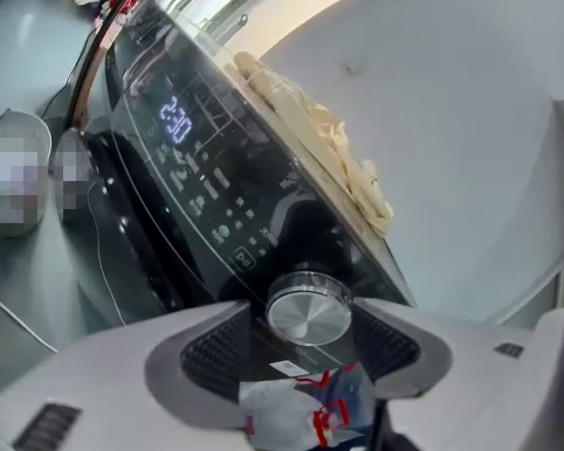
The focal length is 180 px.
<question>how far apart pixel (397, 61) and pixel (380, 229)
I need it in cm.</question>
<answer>90.1cm</answer>
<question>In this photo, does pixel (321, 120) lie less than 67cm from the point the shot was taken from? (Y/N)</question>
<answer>Y</answer>
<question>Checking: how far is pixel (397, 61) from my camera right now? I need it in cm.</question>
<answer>51.8cm</answer>
